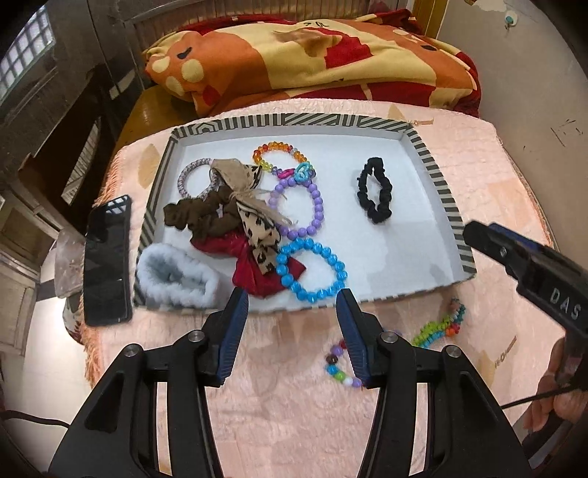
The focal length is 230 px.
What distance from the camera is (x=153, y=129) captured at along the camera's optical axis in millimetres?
309

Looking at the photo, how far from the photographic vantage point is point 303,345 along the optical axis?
0.182 m

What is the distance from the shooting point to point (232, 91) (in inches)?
10.29

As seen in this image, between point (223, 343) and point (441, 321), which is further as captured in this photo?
point (441, 321)

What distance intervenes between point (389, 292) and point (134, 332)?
0.259 meters

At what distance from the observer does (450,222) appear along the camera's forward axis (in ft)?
0.694

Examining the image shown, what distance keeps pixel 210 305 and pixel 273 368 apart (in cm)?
7.8

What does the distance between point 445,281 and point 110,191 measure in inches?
17.18

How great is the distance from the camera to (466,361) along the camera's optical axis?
56mm

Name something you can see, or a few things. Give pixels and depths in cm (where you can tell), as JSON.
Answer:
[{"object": "folded orange-and-yellow fleece blanket", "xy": [312, 62], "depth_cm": 24.7}, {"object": "pale wall", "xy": [543, 74]}]

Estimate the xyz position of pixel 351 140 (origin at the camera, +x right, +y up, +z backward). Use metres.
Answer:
(0.081, 0.136, -0.280)

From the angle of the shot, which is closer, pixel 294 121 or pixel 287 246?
pixel 287 246

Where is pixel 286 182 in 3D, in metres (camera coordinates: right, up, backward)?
(-0.005, 0.063, -0.240)

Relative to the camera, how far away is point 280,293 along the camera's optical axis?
0.636 feet

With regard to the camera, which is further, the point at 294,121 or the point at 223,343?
the point at 294,121

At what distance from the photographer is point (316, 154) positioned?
26.6cm

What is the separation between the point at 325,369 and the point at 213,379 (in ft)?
0.457

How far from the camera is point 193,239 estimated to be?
192 mm
